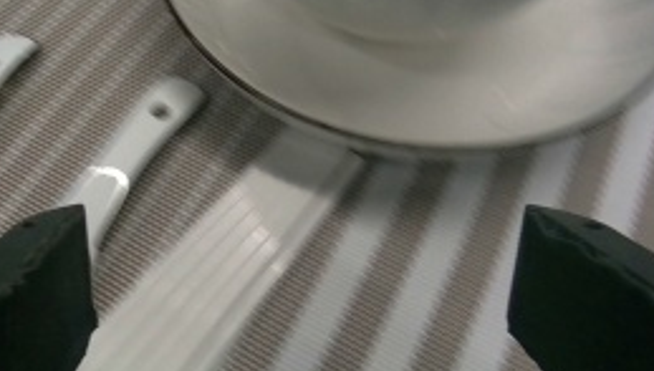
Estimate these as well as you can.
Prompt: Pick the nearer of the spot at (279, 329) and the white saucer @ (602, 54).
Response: spot at (279, 329)

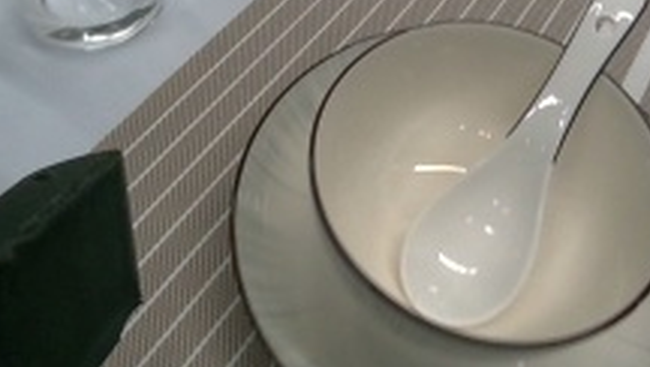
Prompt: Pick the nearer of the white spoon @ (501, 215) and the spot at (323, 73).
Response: white spoon @ (501, 215)

